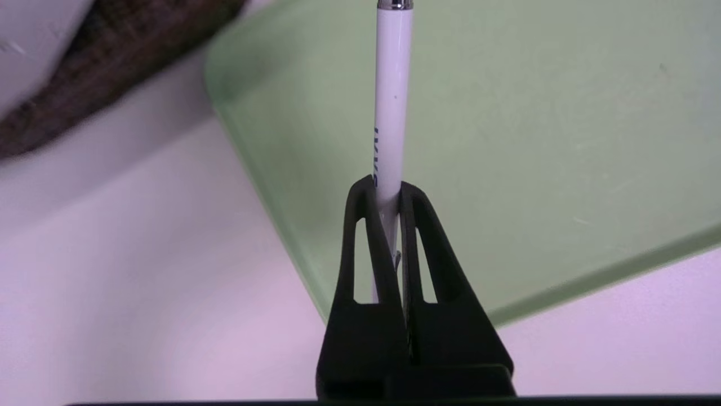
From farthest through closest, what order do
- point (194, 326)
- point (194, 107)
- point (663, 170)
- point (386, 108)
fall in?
point (194, 326) > point (194, 107) > point (663, 170) > point (386, 108)

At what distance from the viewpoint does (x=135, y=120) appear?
0.298 meters

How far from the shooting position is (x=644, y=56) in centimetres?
23.0

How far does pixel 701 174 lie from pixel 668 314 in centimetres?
9.7

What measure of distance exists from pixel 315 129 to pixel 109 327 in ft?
0.864

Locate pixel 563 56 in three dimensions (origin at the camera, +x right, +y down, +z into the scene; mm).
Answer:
(134, -98, 237)

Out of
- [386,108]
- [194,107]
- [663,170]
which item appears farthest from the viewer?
[194,107]

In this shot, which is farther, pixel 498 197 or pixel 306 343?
pixel 306 343

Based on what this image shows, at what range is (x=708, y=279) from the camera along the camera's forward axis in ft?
0.790

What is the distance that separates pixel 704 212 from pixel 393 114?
25.6 cm

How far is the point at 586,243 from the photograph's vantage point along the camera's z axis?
0.816 feet

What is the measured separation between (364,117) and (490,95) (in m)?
0.088

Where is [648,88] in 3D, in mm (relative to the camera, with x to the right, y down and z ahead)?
(186, -75, 231)

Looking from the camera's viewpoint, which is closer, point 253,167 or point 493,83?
point 493,83

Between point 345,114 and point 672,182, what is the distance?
0.223m

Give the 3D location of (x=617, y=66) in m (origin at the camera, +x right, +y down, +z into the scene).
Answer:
(0.167, -0.090, 0.233)

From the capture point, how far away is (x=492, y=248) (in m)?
0.260

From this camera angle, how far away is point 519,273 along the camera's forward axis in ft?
0.849

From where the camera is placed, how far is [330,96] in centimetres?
26.6

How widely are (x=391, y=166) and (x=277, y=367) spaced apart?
25.9cm

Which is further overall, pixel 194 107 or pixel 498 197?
pixel 194 107

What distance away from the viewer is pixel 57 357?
34.2 centimetres

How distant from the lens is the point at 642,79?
231 millimetres
